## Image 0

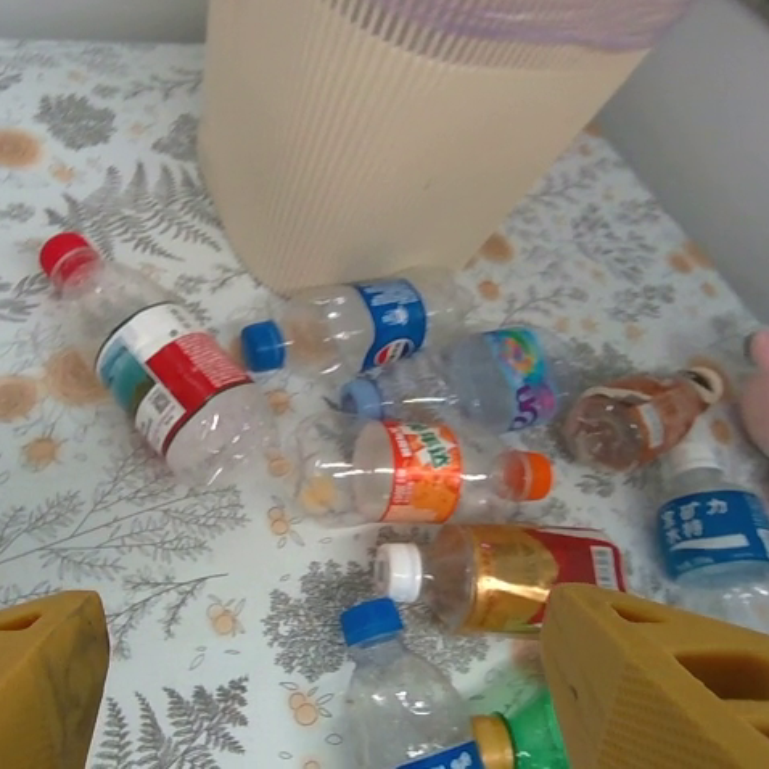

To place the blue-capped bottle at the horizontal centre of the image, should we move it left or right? left
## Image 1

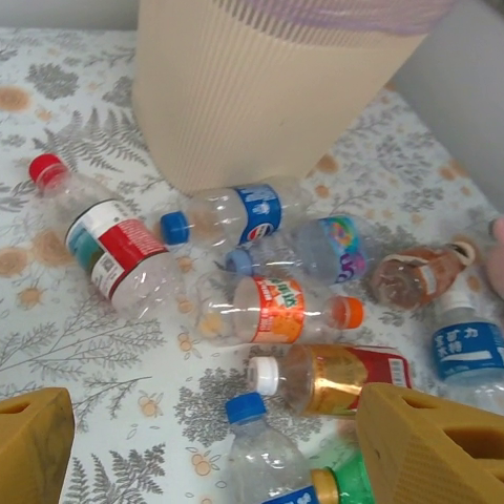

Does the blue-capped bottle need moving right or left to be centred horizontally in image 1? left
